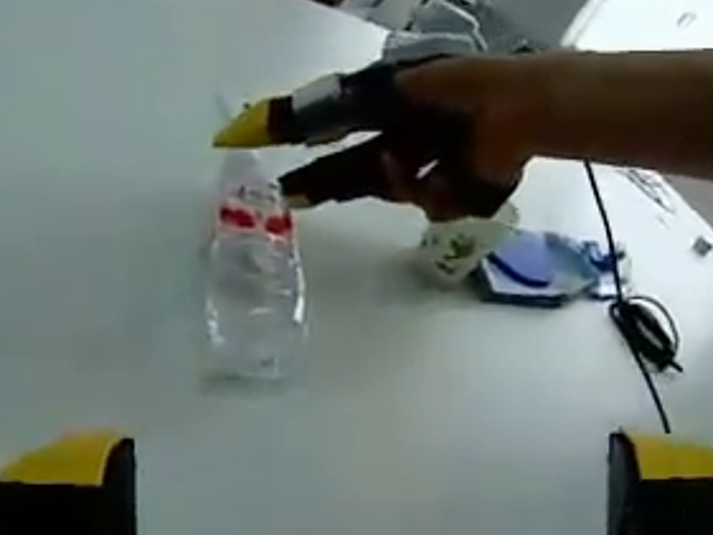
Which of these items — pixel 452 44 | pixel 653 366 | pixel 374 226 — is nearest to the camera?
pixel 452 44

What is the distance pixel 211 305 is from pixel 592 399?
0.36m

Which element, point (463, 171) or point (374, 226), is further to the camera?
point (374, 226)

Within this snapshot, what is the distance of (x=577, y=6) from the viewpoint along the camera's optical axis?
2675mm

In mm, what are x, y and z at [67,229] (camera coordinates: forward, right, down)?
(298, -180, -20)

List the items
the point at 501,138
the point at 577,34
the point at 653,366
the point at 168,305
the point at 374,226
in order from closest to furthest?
the point at 501,138 → the point at 168,305 → the point at 374,226 → the point at 653,366 → the point at 577,34

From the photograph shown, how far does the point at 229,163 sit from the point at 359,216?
150 mm

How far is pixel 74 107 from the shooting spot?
0.38 metres

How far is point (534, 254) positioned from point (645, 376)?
0.20 metres

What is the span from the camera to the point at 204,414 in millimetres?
265

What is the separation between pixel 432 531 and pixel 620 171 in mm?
1512

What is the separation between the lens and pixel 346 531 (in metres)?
0.25

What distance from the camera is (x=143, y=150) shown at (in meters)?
0.40

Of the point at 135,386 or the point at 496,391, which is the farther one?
the point at 496,391

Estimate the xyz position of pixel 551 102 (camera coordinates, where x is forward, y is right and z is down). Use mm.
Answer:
(262, 105, -87)

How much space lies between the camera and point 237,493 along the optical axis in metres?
0.24

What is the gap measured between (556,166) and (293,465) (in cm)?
94.5

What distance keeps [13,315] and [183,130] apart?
0.26 m

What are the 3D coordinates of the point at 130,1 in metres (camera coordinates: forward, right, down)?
(0.592, -0.301, -0.340)

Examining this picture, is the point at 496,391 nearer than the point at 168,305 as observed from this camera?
No

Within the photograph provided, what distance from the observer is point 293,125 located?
1.082 feet

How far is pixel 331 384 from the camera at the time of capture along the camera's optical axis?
327 millimetres

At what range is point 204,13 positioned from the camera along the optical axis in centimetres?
68.3
